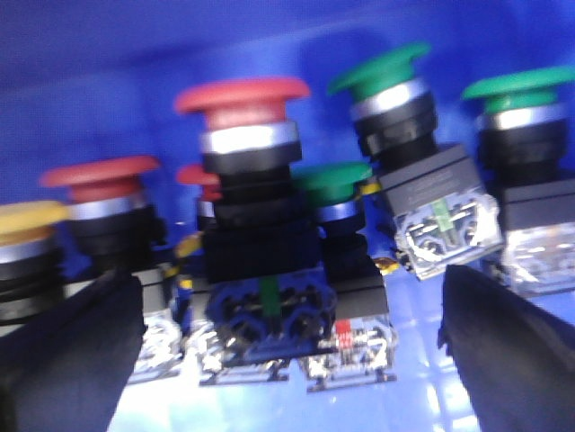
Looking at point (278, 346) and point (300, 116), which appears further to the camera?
point (300, 116)

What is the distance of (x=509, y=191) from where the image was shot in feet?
0.512

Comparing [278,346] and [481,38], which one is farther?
[481,38]

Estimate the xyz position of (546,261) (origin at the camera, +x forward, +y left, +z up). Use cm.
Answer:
(15.7, -9.2, -2.3)

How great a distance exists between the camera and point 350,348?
15.6cm

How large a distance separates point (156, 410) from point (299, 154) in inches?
4.97

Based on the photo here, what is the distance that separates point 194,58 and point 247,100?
2.54 inches

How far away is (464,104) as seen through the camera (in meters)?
0.176

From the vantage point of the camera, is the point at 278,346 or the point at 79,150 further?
the point at 79,150

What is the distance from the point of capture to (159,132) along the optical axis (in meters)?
0.174

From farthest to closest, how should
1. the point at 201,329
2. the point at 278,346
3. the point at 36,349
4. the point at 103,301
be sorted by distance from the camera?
the point at 201,329
the point at 278,346
the point at 103,301
the point at 36,349

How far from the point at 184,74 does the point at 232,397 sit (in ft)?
0.431

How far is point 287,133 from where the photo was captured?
0.123 meters

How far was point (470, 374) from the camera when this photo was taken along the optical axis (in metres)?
0.095

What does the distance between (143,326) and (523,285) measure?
13.0 cm

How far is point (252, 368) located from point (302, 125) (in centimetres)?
9.3

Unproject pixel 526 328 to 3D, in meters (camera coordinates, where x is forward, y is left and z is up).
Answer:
(0.077, -0.041, -0.023)

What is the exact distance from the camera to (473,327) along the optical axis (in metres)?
0.094

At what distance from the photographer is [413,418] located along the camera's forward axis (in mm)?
185

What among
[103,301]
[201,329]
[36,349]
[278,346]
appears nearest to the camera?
[36,349]

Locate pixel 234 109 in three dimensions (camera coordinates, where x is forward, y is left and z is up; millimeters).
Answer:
(121, 15, 24)

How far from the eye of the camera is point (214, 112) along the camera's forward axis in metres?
0.122
